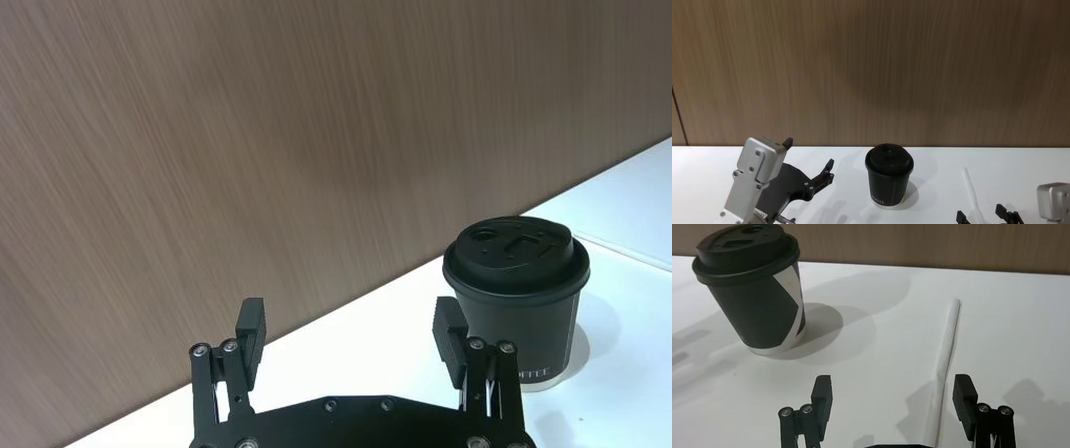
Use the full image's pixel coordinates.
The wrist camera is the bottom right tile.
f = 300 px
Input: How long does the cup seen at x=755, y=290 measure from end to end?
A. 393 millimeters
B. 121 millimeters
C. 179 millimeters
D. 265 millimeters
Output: B
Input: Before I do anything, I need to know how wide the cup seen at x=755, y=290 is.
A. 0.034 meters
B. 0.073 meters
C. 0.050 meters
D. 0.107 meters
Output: B
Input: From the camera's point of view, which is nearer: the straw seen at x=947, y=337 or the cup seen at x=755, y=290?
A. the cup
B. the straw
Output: A
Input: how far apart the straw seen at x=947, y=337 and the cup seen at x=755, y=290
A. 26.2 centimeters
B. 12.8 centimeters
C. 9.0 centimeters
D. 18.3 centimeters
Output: D
